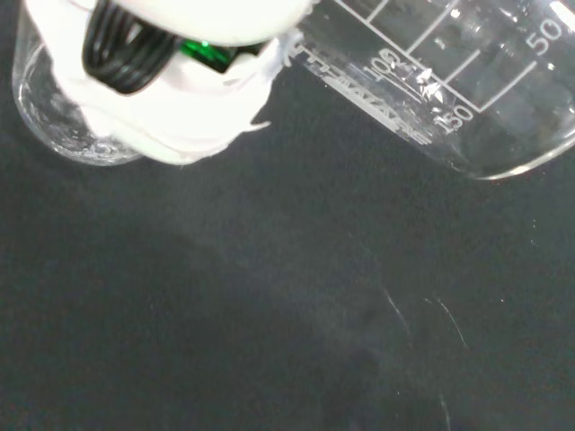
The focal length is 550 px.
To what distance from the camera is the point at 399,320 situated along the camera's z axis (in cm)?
28.7

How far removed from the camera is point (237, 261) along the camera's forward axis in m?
0.25

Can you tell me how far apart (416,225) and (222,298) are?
0.13 m

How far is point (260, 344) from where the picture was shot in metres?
0.24

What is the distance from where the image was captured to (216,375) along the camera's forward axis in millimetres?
230

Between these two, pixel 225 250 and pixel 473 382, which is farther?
pixel 473 382

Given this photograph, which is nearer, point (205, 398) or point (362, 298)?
point (205, 398)

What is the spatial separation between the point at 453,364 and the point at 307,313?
3.74 inches

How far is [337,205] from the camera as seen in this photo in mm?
285

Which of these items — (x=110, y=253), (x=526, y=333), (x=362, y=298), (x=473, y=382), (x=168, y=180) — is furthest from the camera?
(x=526, y=333)

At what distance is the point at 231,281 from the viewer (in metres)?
0.24

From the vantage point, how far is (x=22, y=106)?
215 mm

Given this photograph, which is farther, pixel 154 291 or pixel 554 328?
pixel 554 328

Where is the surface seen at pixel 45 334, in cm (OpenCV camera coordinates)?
(-8.9, 4.3, 20.2)

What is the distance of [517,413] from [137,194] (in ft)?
0.80

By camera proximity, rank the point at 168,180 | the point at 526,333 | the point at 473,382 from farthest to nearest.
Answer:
the point at 526,333, the point at 473,382, the point at 168,180

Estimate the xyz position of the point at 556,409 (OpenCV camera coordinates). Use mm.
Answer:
(160, 116, 332)

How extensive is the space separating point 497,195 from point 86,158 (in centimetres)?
25.0

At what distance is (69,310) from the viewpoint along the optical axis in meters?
0.21

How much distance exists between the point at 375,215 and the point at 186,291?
0.12 meters

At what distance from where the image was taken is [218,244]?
0.805 ft

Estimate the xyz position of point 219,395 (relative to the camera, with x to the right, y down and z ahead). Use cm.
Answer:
(-2.9, 7.5, 22.9)

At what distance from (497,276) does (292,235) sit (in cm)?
14.3
